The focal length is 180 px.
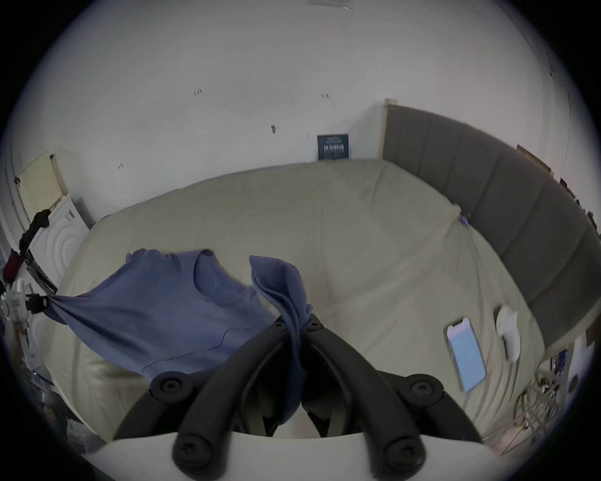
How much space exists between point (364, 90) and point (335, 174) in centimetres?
54.2

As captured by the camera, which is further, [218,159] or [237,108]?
[218,159]

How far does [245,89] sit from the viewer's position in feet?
1.970

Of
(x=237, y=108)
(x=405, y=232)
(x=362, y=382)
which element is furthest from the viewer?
(x=237, y=108)

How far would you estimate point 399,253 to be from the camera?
0.358 m

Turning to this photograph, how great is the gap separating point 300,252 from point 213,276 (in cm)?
19.5

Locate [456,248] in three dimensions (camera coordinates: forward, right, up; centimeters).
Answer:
(33.5, 39.0, -1.8)

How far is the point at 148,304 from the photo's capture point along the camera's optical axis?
26.8 cm

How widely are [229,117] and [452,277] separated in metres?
1.027

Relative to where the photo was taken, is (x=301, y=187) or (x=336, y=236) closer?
(x=336, y=236)

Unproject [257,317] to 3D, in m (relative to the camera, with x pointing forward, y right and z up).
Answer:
(0.274, -0.071, -0.127)

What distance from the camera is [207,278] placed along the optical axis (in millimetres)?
325

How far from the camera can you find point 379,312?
277 millimetres

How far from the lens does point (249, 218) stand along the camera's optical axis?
0.502m

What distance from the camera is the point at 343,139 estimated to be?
0.844m

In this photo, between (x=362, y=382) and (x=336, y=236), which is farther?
(x=336, y=236)

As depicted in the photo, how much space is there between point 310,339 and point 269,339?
1.9 centimetres

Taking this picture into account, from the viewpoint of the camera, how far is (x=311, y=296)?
0.316 metres

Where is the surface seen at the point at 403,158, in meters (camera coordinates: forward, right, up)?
(0.659, 0.460, 0.368)

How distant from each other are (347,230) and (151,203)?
969 millimetres

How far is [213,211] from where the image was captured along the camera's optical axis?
557 mm

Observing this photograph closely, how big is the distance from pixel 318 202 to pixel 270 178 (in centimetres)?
28.9

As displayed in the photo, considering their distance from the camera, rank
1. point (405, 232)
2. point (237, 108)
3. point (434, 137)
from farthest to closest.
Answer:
1. point (237, 108)
2. point (434, 137)
3. point (405, 232)
